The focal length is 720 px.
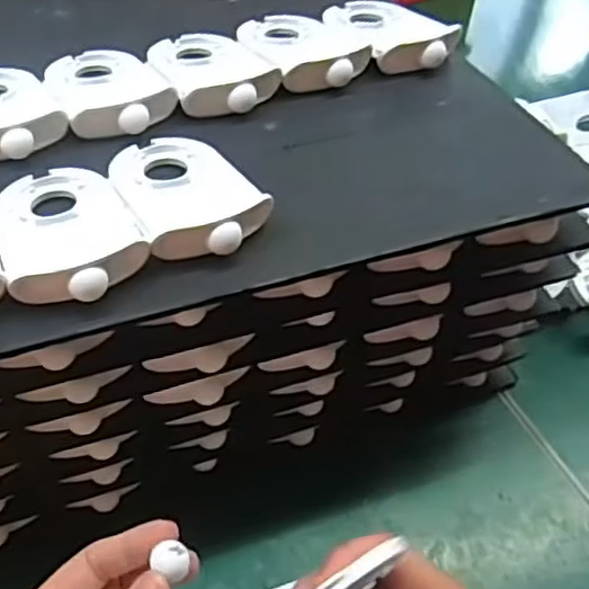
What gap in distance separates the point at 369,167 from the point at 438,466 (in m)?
0.191

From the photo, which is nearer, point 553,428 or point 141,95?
point 141,95

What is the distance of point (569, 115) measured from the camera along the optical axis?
70.5cm

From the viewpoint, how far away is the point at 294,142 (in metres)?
0.375

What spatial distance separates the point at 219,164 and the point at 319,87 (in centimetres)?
9.6

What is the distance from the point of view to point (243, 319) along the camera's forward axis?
34.8cm

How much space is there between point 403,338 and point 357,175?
3.58 inches

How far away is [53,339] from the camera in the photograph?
27.2 centimetres

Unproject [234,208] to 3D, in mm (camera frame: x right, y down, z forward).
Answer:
(-27, -37, 308)

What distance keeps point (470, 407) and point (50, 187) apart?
30.0cm

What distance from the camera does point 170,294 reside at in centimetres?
29.8

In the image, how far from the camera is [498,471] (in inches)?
17.80

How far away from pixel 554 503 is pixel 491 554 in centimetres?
5.4

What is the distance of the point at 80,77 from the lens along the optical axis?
0.384 metres

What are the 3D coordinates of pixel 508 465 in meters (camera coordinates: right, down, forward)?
(0.125, 0.102, 0.456)

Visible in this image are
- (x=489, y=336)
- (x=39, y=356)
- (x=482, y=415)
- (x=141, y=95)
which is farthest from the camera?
(x=482, y=415)

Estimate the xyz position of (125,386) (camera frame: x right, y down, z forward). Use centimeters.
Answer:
(-7.7, 4.2, 31.9)

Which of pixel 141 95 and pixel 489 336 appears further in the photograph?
pixel 489 336

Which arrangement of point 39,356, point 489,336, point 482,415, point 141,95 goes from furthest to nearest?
point 482,415, point 489,336, point 141,95, point 39,356

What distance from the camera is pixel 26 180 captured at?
323 mm

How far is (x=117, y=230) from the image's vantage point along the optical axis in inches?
11.72

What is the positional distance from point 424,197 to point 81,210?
0.526ft
